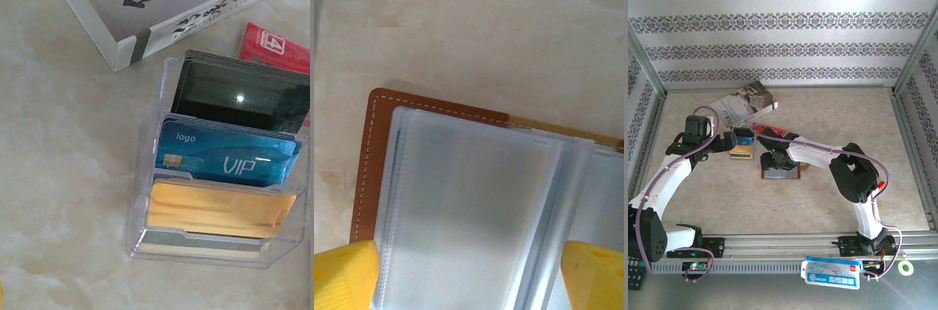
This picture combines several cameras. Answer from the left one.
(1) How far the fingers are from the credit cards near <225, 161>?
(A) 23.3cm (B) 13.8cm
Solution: (B) 13.8cm
